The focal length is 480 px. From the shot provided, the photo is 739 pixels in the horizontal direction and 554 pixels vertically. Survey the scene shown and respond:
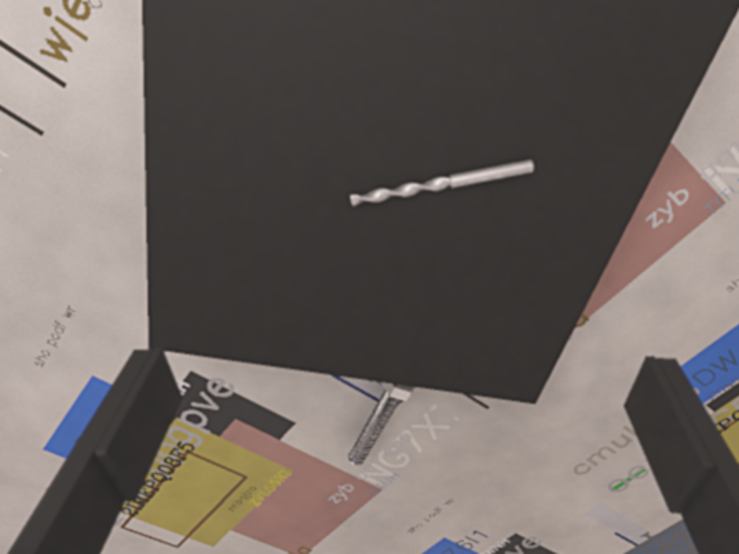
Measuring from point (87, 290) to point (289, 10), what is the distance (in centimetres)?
15.7

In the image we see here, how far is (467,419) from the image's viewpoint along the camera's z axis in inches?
10.60

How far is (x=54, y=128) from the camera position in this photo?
0.619ft

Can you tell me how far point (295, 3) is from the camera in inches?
5.55

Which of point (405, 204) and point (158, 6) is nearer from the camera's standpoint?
point (158, 6)

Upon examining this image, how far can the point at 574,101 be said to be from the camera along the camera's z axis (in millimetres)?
154

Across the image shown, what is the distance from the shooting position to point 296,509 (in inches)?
12.10

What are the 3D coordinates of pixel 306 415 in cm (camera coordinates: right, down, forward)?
(-3.4, 7.6, 26.6)

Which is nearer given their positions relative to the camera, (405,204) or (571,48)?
(571,48)

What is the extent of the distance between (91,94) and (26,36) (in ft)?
0.081

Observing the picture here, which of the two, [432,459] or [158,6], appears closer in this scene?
[158,6]

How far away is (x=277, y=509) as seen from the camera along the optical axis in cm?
30.7

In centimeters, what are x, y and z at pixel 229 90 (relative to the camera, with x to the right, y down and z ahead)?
(-4.3, -5.8, 15.3)

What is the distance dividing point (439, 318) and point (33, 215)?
0.566 ft

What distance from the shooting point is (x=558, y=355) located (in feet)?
0.681

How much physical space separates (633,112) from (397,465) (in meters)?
0.224

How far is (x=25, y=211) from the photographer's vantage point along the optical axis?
0.206m
